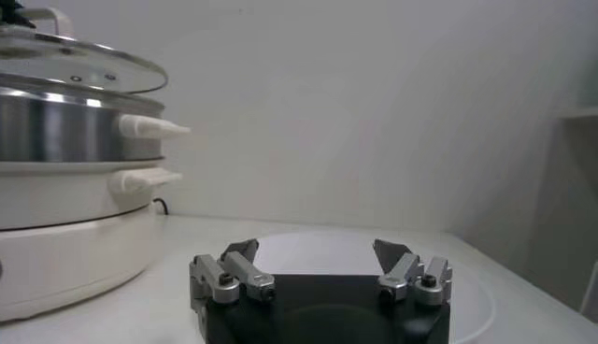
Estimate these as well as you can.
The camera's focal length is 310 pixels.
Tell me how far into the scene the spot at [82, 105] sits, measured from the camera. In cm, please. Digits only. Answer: 28.4
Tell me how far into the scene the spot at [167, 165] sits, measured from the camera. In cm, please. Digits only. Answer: 70.3
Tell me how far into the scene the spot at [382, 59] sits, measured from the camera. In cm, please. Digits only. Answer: 67.1
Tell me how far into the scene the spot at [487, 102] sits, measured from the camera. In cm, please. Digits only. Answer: 67.7
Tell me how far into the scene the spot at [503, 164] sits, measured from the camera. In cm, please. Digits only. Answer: 69.2
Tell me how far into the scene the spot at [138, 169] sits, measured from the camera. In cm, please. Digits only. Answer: 34.5
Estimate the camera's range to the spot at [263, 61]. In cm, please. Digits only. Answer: 67.7
